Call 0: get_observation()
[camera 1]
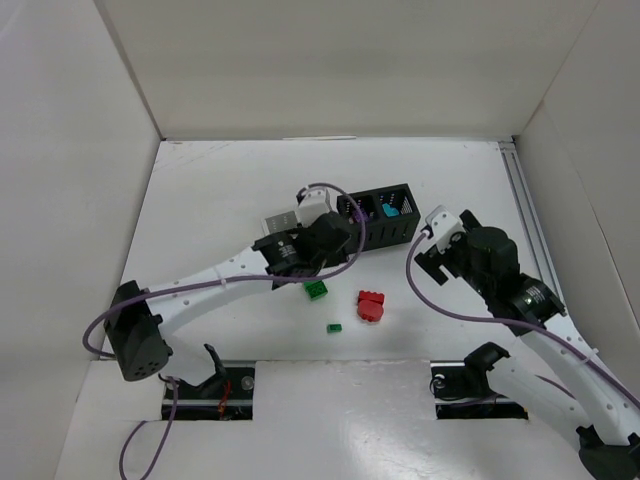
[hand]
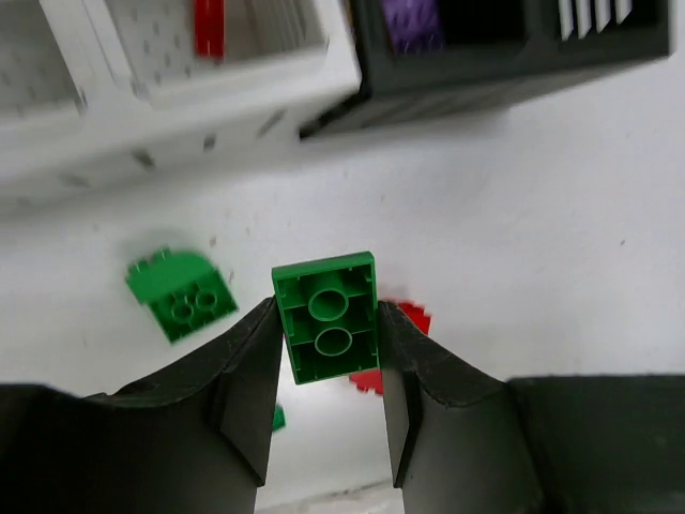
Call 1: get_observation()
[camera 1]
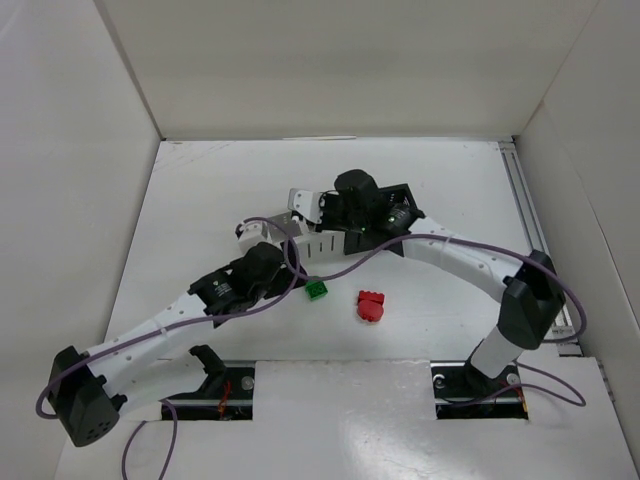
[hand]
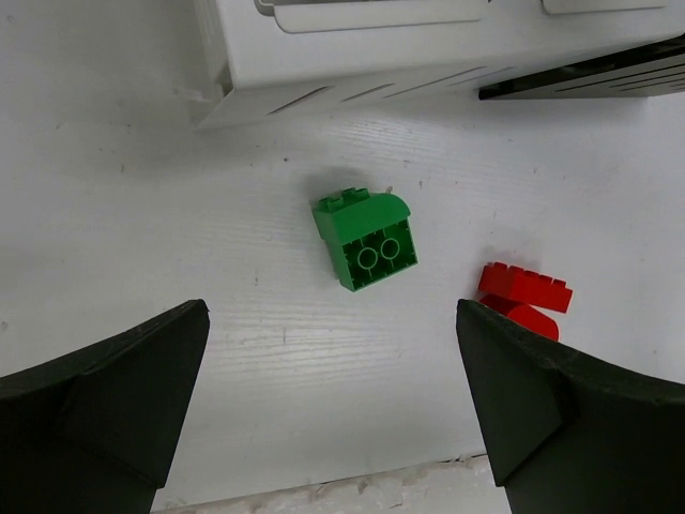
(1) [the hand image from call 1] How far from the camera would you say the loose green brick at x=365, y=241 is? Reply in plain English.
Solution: It's 25.7cm away.
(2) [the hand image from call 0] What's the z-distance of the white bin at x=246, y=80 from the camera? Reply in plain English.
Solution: Approximately 15.8cm.
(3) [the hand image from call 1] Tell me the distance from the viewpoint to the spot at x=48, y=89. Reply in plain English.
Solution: Estimated at 19.1cm.
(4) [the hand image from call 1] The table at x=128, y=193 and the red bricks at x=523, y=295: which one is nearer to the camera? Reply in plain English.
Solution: The nearer one is the table.
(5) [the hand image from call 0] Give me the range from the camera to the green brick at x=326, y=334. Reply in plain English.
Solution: About 15.1cm from the camera.
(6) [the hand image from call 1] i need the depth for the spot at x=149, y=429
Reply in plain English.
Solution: About 10.8cm from the camera.
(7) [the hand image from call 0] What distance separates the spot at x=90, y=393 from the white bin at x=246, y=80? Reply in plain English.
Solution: It's about 23.0cm.
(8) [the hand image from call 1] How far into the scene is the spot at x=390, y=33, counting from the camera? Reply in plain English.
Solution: That's 11.8cm.
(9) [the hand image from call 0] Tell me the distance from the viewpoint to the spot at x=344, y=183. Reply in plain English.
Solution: Around 31.2cm.
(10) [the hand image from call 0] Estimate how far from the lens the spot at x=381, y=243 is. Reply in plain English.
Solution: Roughly 32.8cm.
